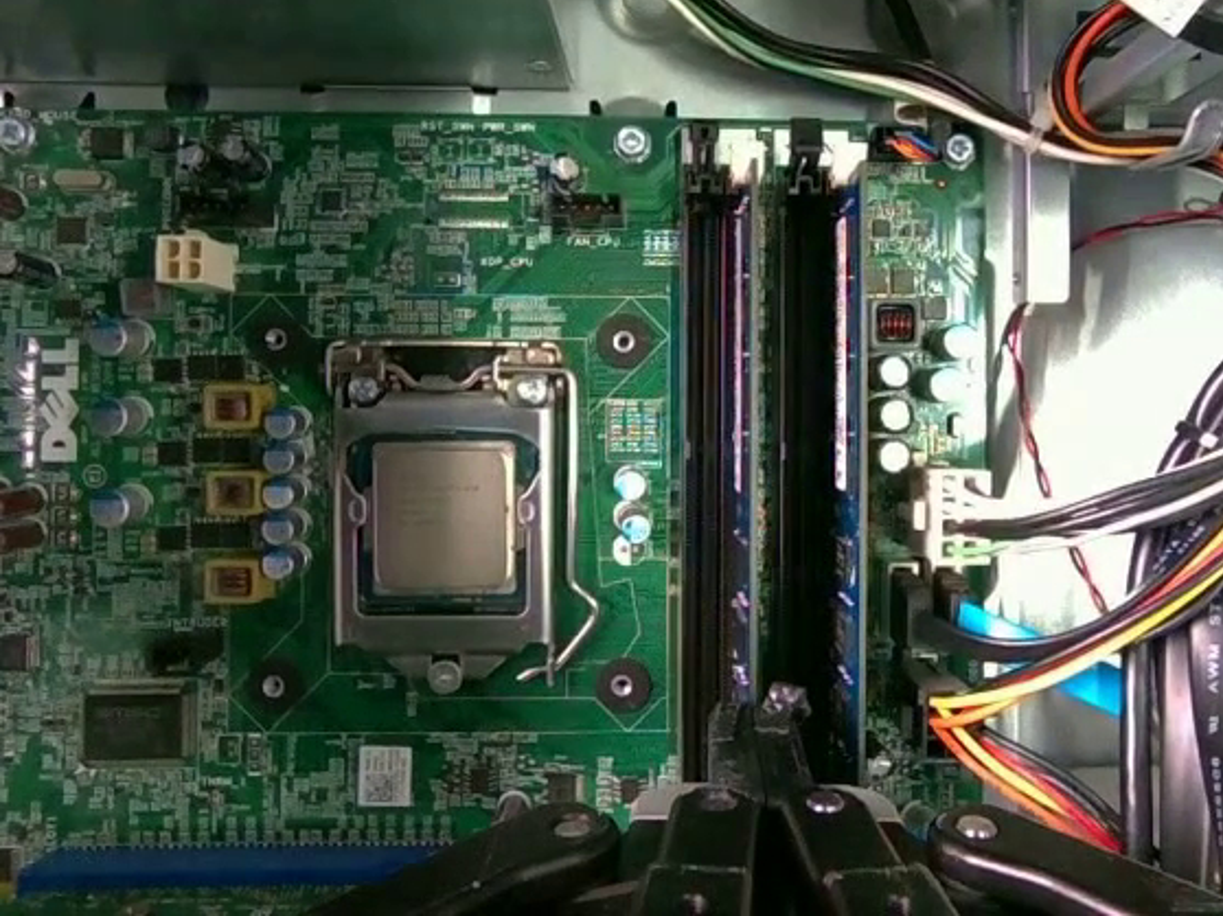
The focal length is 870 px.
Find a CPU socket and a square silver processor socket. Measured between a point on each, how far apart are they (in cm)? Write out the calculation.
CPU socket: at (454, 432), depth ≈ 18.3 cm
Square silver processor socket: at (441, 494), depth ≈ 18.2 cm
Difference in the image plane ≈ 1.3 cm
Depth difference = 18.3 − 18.2 = 0.1 cm
Total distance = √(difference in the image plane² + depth difference²) = √(1.3² + 0.1²) = 1.3 cm
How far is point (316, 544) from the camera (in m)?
0.185
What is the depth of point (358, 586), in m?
0.182
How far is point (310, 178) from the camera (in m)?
0.188
